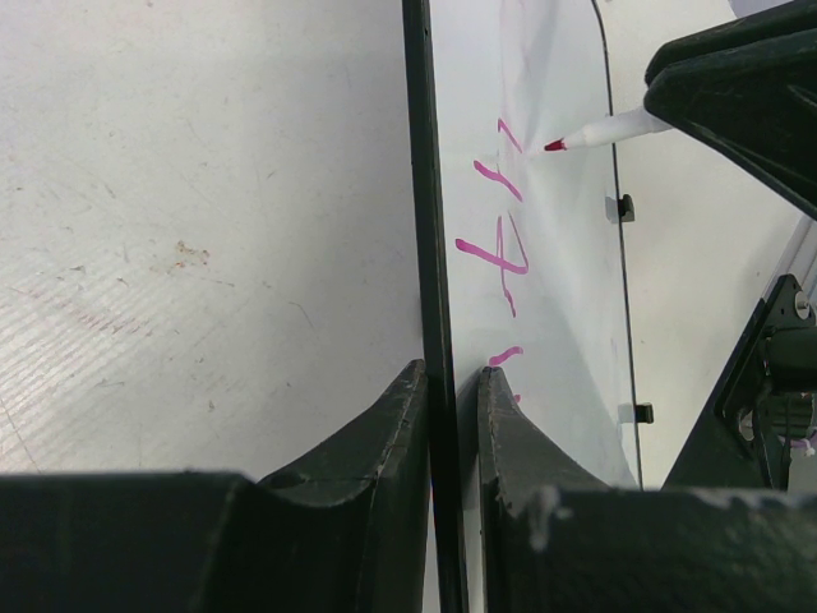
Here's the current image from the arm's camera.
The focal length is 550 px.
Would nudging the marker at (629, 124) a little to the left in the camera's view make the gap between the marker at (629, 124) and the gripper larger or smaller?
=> Smaller
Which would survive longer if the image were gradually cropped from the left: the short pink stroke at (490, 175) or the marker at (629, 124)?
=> The marker
